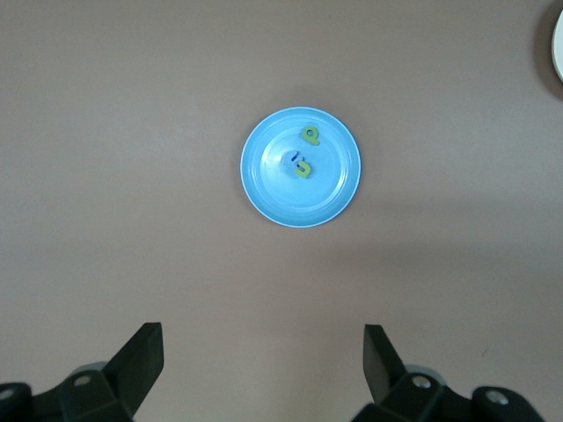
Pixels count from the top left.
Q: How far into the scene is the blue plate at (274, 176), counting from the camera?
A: approximately 59.1 cm
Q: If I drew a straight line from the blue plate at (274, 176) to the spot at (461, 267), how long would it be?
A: approximately 37.4 cm
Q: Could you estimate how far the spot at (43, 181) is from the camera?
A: approximately 61.0 cm
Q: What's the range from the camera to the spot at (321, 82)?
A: approximately 57.3 cm
